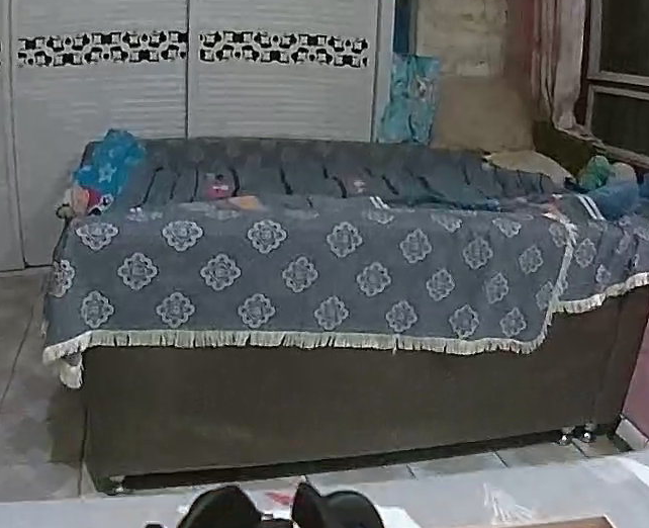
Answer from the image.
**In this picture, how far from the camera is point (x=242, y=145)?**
3.12 metres

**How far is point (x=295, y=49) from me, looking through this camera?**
3.20 metres

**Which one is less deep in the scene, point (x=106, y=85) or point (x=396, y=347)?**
Point (x=396, y=347)

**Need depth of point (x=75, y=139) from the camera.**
3.01 metres

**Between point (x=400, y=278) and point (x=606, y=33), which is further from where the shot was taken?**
Point (x=606, y=33)

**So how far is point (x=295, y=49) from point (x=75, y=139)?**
1.24 metres

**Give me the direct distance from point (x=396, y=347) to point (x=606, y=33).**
2.68 metres

